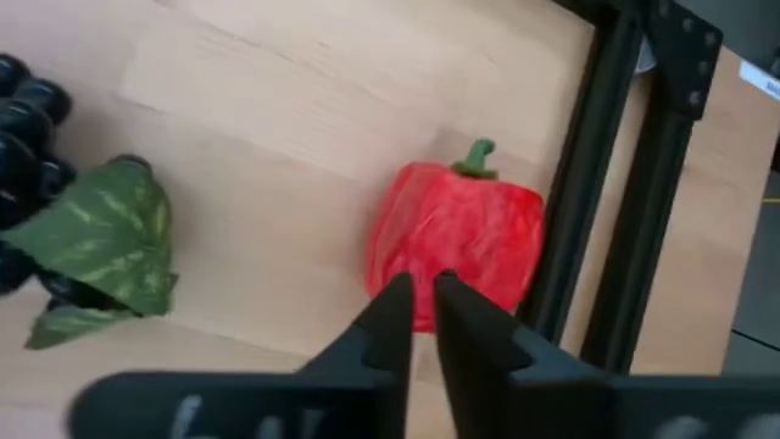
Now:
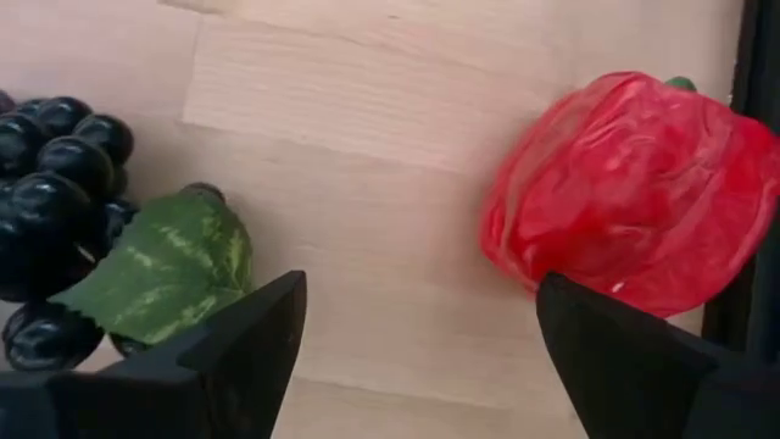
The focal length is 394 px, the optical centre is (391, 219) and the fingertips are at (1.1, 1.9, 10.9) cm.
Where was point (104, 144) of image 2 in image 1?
[46, 108]
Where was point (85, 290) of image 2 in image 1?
[28, 234]
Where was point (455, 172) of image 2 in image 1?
[352, 179]
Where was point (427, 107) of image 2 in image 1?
[336, 123]
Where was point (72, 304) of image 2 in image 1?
[15, 243]
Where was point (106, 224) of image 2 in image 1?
[41, 178]
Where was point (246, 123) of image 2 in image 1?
[180, 108]
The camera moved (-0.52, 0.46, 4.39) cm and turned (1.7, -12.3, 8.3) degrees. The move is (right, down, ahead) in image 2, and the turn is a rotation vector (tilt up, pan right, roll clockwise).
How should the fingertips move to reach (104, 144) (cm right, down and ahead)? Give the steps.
Match in image 1: (46, 108)
Lens distortion: small
Without the rotation = (46, 108) rotated by (-1.7, 12.3, -8.3) degrees = (165, 173)
Shift in x = 165 - 104 = 61 px
Pixels from centre = 165 - 391 = -226 px
Depth = (focal length × move right - pixels from centre × move ahead) / shift = (394 × (-0.52) - (-226) × 4.39) / 61 = (-204.88 - (-992.14)) / 61 = 787.26 / 61 = 12.9 cm
Right of the camera = (x - centre x) × depth / focal length = (104 - 391) × 12.9 / 394 = -9.4 cm
Down from the camera = (y - centre y) × depth / focal length = (144 - 219) × 12.9 / 394 = -2.5 cm
From the fingertips = (right, down, depth) - fingertips = (-9.4, -2.5, 12.9) - (1.1, 1.9, 10.9) = (-10.5, -4.4, 2.0) cm
Between the fingers? no
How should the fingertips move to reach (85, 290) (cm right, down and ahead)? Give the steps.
Match in image 1: (28, 234)
Lens distortion: small
Without the rotation = (28, 234) rotated by (-1.7, 12.3, -8.3) degrees = (165, 282)
Shift in x = 165 - 85 = 80 px
Pixels from centre = 165 - 391 = -226 px
Depth = (focal length × move right - pixels from centre × move ahead) / shift = (394 × (-0.52) - (-226) × 4.39) / 80 = (-204.88 - (-992.14)) / 80 = 787.26 / 80 = 9.8 cm
Right of the camera ≈ -7.8 cm
Down from the camera ≈ 1.8 cm
From the fingertips = (right, down, depth) - fingertips = (-7.8, 1.8, 9.8) - (1.1, 1.9, 10.9) = (-8.9, -0.1, -1.1) cm
Between the fingers? no
